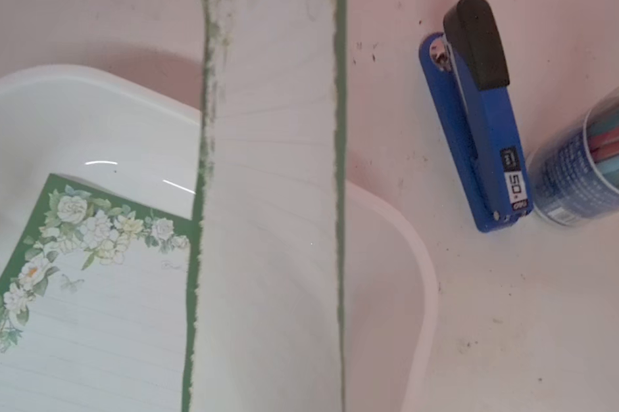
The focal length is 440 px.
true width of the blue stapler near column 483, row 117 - 0.053m
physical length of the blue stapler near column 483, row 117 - 0.153m
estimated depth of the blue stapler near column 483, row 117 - 0.313m
